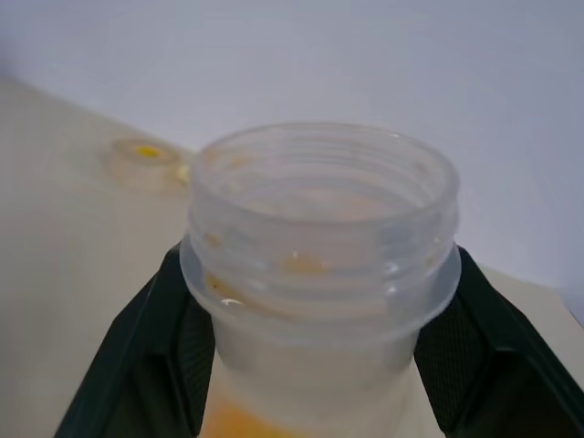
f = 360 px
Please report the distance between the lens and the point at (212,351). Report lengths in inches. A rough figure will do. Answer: 3 in
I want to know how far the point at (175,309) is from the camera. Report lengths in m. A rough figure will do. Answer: 0.06 m
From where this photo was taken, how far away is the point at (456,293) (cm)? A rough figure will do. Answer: 7 cm
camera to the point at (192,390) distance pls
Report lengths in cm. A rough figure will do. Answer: 7 cm
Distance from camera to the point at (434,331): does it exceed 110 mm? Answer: no
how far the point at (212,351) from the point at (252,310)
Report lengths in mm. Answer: 15 mm
